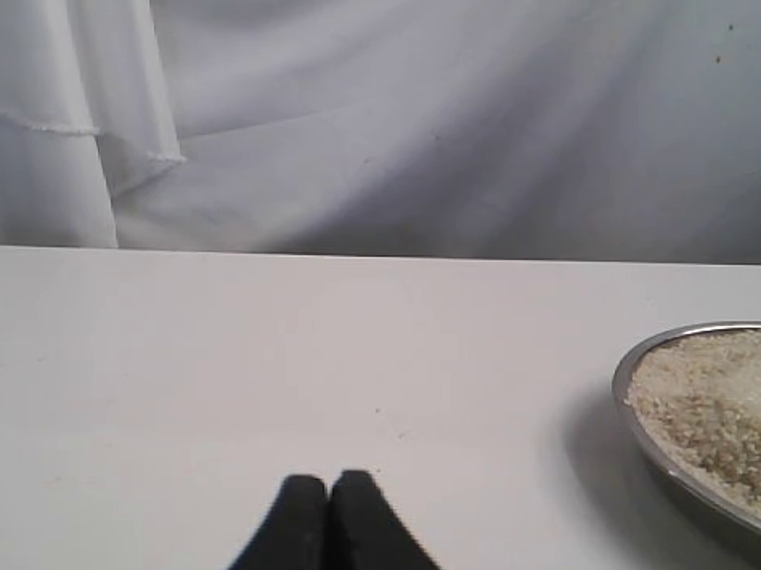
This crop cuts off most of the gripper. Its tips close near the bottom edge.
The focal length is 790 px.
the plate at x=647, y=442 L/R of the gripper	Right
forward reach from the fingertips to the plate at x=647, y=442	235 mm
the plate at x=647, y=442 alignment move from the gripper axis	Right 152 mm; down 101 mm
